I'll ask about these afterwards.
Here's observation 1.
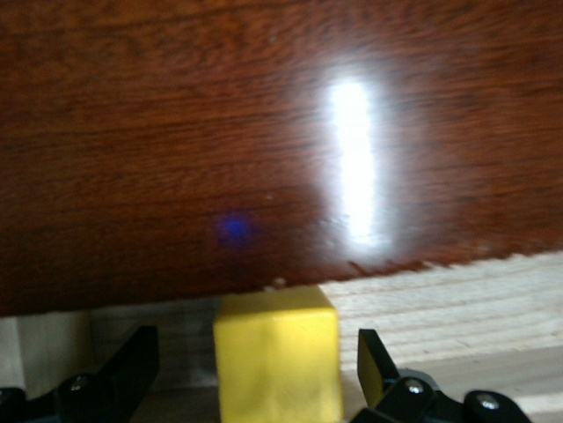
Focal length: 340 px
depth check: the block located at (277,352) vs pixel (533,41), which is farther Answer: block located at (277,352)
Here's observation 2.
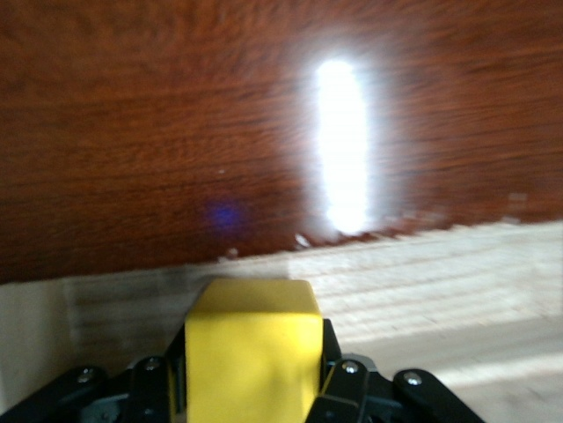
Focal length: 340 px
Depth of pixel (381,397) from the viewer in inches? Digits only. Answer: 4.1
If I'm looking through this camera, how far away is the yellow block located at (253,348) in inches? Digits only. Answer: 4.8
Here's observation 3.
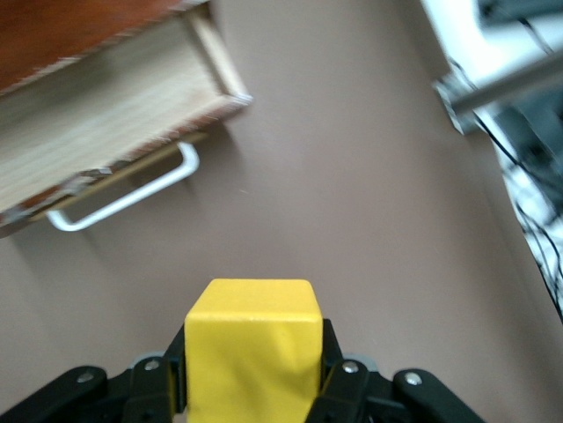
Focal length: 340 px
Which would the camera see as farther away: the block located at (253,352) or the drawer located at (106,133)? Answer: drawer
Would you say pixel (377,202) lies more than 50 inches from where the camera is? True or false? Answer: false
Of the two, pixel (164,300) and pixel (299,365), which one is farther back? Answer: pixel (164,300)
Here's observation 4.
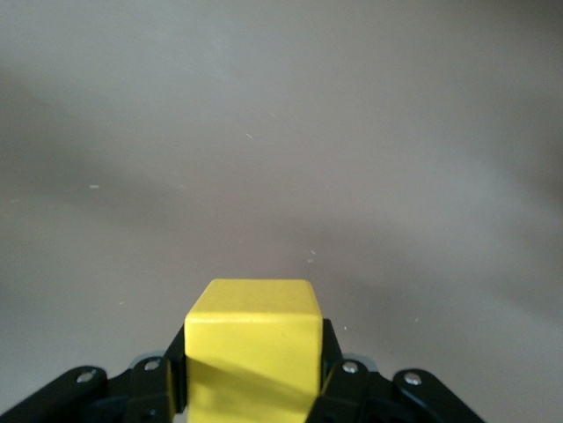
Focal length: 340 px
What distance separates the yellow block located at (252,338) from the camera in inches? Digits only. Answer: 4.8
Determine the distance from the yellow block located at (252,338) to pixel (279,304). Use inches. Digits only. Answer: 0.7
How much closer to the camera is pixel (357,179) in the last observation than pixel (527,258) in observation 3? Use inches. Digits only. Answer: 9.4
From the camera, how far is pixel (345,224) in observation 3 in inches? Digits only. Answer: 22.2
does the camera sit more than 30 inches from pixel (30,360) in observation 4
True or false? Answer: false
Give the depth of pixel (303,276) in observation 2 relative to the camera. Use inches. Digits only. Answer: 7.3
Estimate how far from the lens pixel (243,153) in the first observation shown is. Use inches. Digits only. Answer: 3.6
